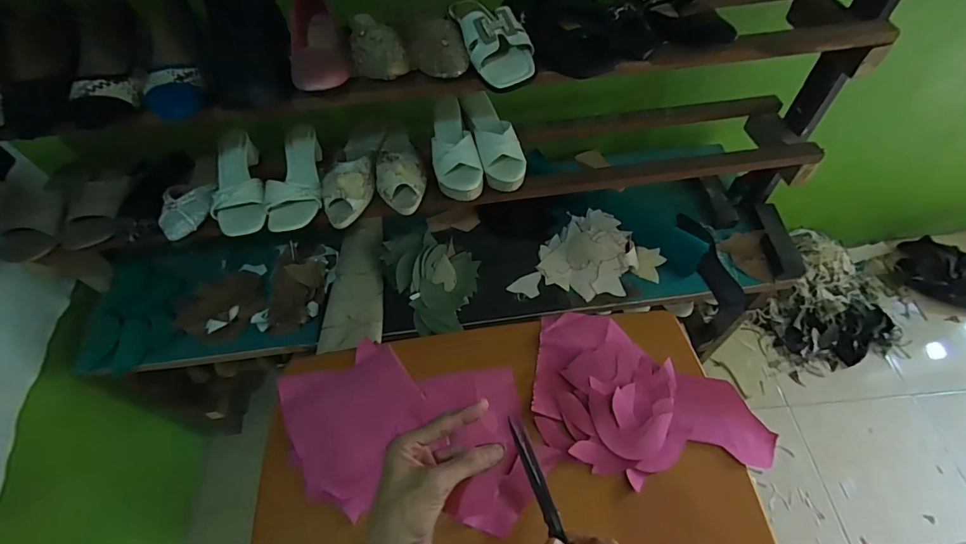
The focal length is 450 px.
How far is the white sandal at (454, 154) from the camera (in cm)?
83.2
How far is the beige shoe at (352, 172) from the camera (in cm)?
83.8
